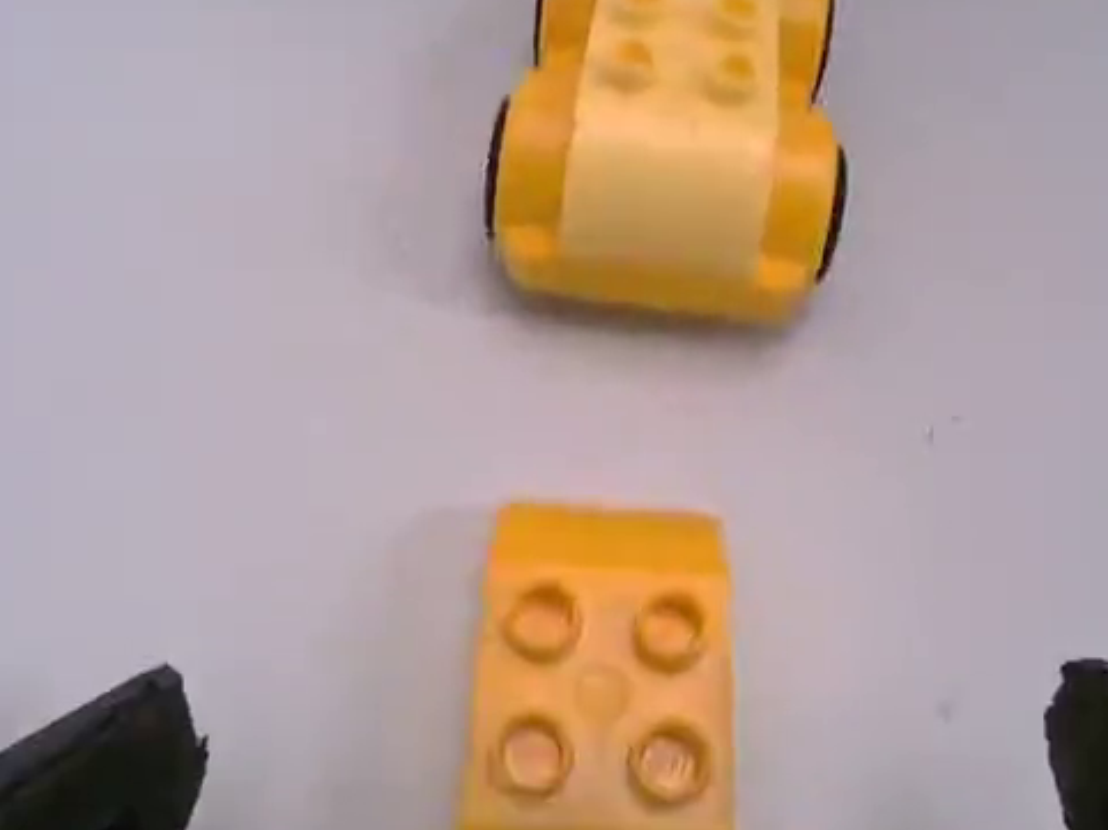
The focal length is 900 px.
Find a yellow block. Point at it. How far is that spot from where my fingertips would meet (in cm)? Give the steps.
Where the fingertips would meet: pixel (626, 713), depth ≈ 9.5 cm
Yellow block: pixel (598, 771), depth ≈ 10.3 cm
Forward = object depth − fingertip depth = 10.3 − 9.5 = 0.8 cm
Right of the fingertips ≈ -0.3 cm
Down from the fingertips ≈ 1.0 cm
Distance = √(forward² + right² + down²) = √(0.8² + (-0.3)² + 1.0²) = 1.3 cm
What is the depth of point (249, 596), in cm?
13.4
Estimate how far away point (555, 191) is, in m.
0.145
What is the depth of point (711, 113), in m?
0.140
